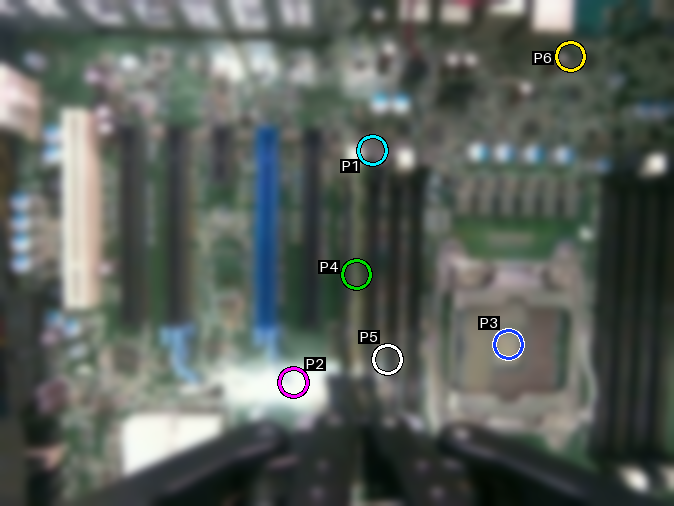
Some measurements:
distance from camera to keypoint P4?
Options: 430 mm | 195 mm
195 mm
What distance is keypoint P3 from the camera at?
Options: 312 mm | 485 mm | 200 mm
200 mm
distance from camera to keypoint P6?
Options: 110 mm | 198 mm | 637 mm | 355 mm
198 mm
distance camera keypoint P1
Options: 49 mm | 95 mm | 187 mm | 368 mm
187 mm
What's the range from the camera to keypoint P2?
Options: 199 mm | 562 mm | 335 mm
199 mm
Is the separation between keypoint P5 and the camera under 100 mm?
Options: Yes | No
No
